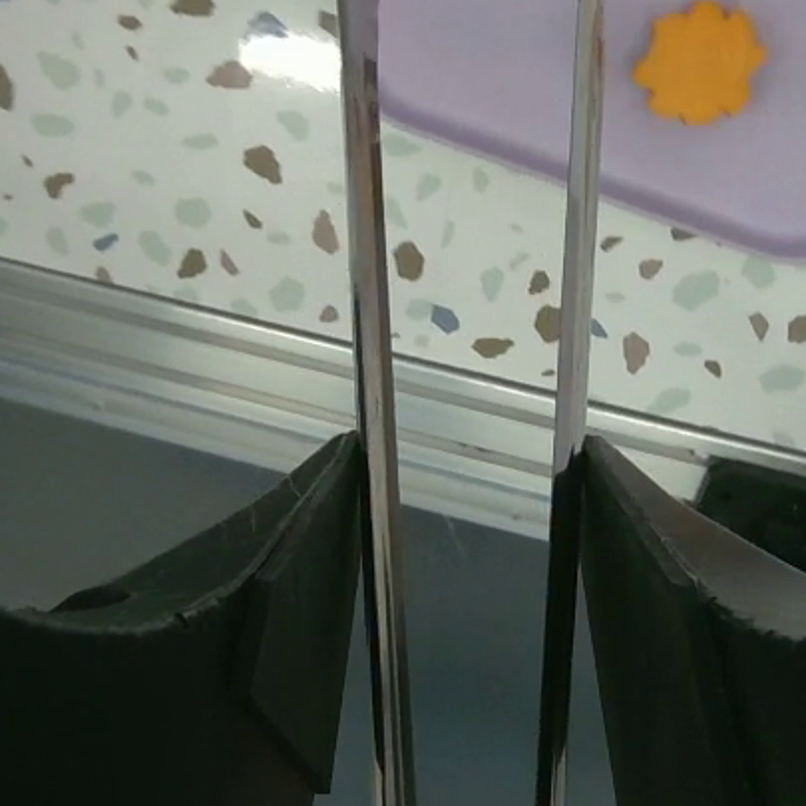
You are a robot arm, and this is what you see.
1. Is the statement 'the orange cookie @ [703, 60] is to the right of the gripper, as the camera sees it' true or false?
true
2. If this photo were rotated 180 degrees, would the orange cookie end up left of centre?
yes
